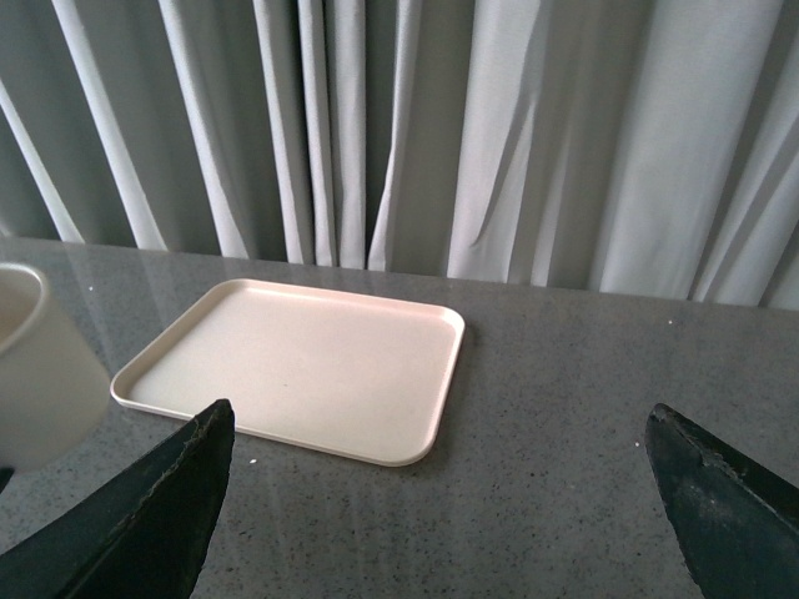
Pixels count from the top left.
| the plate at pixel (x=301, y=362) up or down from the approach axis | down |
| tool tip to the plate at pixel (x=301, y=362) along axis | 0.326 m |
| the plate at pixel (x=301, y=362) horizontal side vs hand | left |
